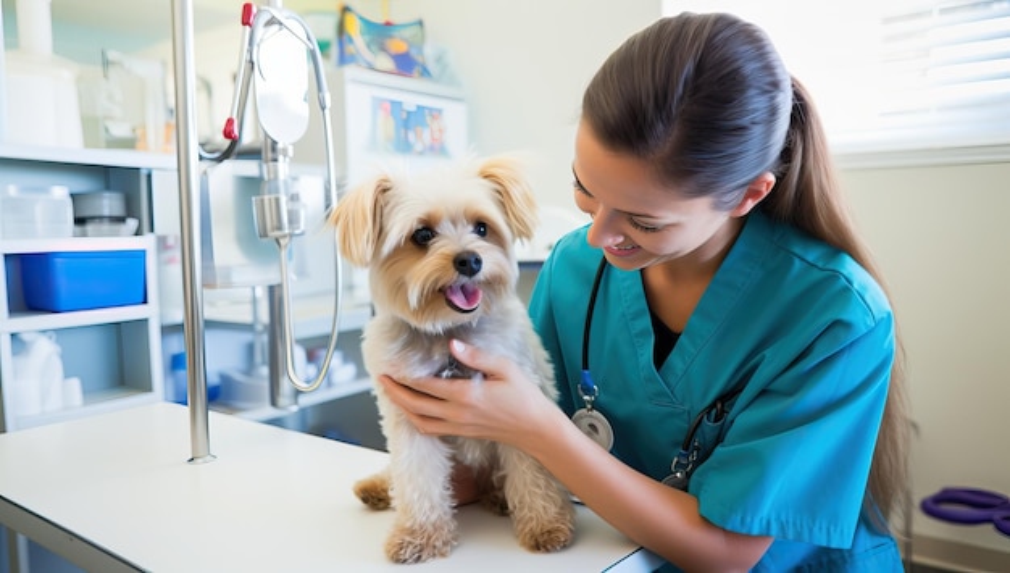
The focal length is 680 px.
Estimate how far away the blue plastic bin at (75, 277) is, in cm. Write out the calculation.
Edge pixels: (20, 283), (146, 279)
Real size ≈ 29.7 cm
Size in pixels = √((146 - 20)² + (283 - 279)²) = 126 px
Distance = focal length · real size / size in pixels = 680 · 29.7 / 126 = 160.3 cm
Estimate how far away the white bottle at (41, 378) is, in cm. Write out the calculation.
Edge pixels: (35, 331), (40, 412)
Real size ≈ 18.8 cm
Size in pixels = √((40 - 35)² + (412 - 331)²) = 81 px
Distance = focal length · real size / size in pixels = 680 · 18.8 / 81 = 157.8 cm
